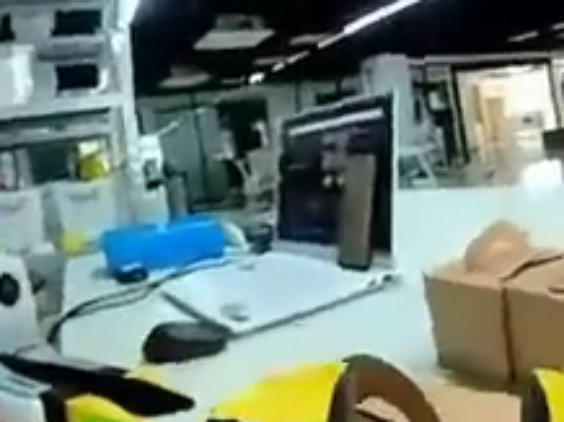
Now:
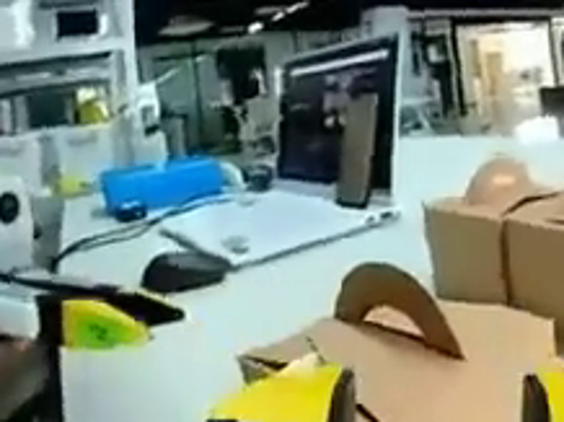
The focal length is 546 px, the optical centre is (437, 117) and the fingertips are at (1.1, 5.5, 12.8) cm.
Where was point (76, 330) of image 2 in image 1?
out of view
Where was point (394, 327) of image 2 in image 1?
[385, 418]
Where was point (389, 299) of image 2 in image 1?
[380, 391]
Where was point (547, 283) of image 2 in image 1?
[549, 351]
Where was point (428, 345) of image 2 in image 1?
out of view
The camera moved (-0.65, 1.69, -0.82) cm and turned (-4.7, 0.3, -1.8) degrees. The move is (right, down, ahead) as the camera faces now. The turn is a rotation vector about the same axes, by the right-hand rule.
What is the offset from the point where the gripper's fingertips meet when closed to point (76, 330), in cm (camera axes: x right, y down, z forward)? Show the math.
Match in image 1: out of view, so can't triangulate
Estimated depth: about 22.9 cm
Right of the camera: about -19.3 cm
Down from the camera: about 11.4 cm
Offset = (right, down, depth) - fingertips = (-19.3, 11.4, 22.9) - (1.1, 5.5, 12.8) = (-20.4, 5.9, 10.1) cm
Between the fingers? no
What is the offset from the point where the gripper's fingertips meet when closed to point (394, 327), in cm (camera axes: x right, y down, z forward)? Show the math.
Match in image 1: (385, 418)
Lens distortion: too large to triangulate
Estimated depth: about 21.5 cm
Right of the camera: about -1.8 cm
Down from the camera: about 8.7 cm
Offset = (right, down, depth) - fingertips = (-1.8, 8.7, 21.5) - (1.1, 5.5, 12.8) = (-2.9, 3.2, 8.7) cm
Between the fingers? no
